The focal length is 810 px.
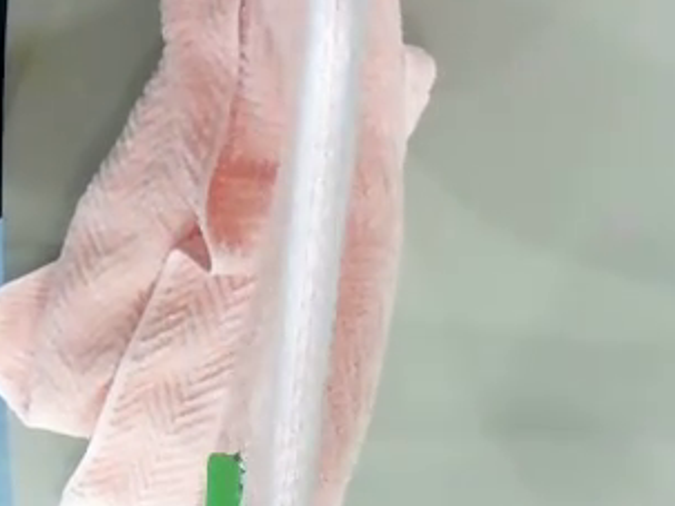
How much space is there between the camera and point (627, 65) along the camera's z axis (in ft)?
1.500

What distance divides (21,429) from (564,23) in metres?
0.488

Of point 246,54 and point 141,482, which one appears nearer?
point 246,54

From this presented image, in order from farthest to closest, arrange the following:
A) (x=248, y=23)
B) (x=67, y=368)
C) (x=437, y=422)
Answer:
(x=67, y=368) → (x=437, y=422) → (x=248, y=23)

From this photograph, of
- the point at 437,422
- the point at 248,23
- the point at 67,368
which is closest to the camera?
the point at 248,23

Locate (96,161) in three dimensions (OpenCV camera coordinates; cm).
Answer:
(-16.4, -6.4, 53.4)

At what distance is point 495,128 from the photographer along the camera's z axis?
479 millimetres

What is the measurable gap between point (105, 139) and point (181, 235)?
8.5cm

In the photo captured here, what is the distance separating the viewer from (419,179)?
1.621 ft

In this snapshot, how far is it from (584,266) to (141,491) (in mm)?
348

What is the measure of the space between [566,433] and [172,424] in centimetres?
27.3

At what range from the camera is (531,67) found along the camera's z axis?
18.46 inches

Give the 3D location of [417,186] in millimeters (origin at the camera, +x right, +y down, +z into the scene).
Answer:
(50, -41, 495)

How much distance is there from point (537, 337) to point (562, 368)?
2.6cm

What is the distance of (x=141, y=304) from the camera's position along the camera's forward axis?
54.6 cm

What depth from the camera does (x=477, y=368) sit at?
1.669ft

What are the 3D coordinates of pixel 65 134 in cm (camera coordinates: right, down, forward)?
(-18.7, -8.3, 53.5)

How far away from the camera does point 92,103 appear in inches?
20.74

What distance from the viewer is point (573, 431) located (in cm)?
50.4

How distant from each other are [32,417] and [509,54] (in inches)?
16.62

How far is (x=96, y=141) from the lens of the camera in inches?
20.91
